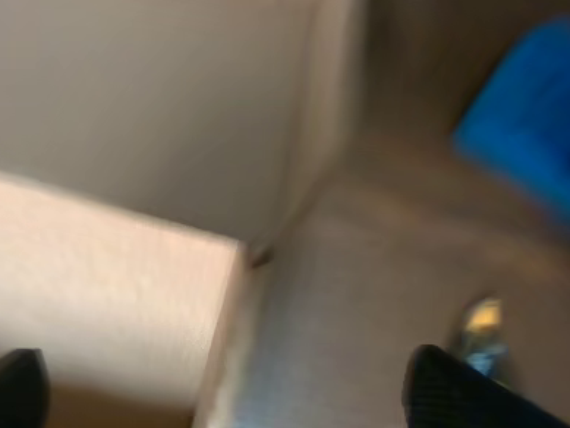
[INFO] range to the spot at pixel column 557, row 327: 23.6 centimetres.
[INFO] range to the spot at pixel column 348, row 229: 22.3 centimetres.
[INFO] range to the spot at pixel column 493, row 62: 22.7 centimetres.
[INFO] range to the spot at pixel column 515, row 241: 23.2 centimetres.
